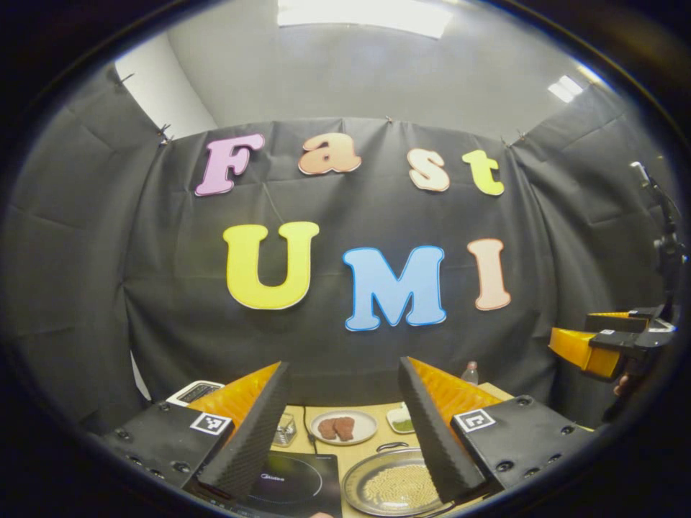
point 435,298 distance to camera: 80.6cm
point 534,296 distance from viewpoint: 83.3cm
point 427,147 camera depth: 90.9cm
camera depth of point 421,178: 88.0cm
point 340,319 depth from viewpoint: 77.0cm
